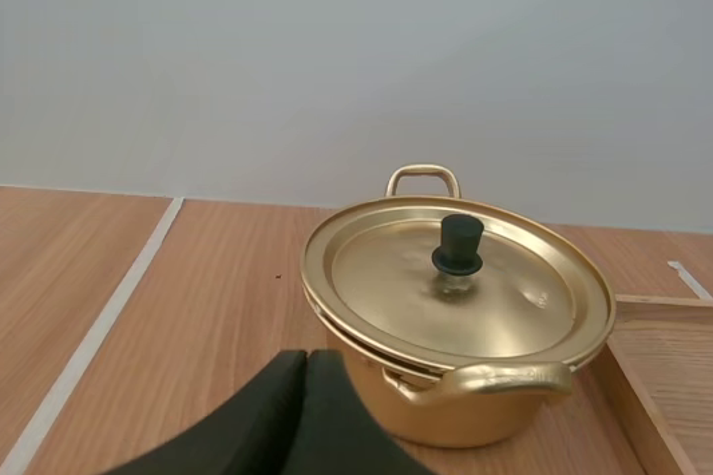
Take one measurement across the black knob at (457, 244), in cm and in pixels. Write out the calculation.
Physical size ≈ 3.2 cm
Edges: (456, 275), (459, 215)
Size in the image = √((459 - 456)² + (275 - 215)²) = 60 px
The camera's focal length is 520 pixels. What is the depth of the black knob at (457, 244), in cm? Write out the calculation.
Distance from the camera = focal length · physical size / size in the image = 520 · 3.2 / 60 = 27.7 cm
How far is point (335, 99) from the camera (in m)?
0.439
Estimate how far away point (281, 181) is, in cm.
47.8
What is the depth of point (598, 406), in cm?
30.6
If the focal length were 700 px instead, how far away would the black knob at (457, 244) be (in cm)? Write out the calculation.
Distance from the camera = focal length · physical size / size in the image = 700 · 3.2 / 60 = 37.3 cm
